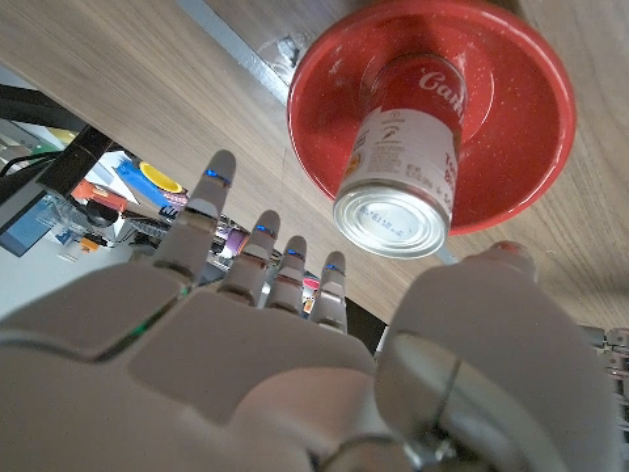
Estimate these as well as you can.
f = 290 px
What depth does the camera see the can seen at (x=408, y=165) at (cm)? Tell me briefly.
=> Estimated at 13.4 cm.
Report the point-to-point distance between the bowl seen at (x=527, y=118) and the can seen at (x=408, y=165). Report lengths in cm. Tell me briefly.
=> Around 8.7 cm, point to point.
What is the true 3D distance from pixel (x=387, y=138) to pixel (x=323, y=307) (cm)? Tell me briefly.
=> Somewhere around 8.3 cm.
